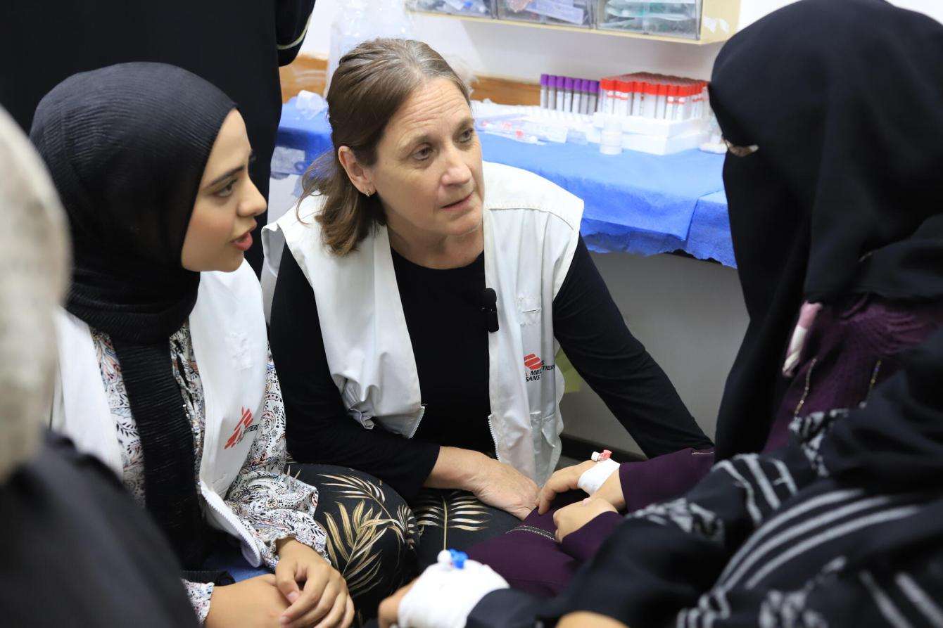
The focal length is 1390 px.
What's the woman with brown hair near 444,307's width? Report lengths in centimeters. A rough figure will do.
Maybe 41 centimeters.
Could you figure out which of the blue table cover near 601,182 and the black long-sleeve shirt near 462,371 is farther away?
The blue table cover lies farther out.
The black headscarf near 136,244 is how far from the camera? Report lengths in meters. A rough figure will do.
Its depth is about 1.43 meters.
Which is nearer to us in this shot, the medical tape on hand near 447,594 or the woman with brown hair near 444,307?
It's the medical tape on hand.
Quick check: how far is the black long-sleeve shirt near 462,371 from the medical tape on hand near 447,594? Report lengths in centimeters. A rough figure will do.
54 centimeters
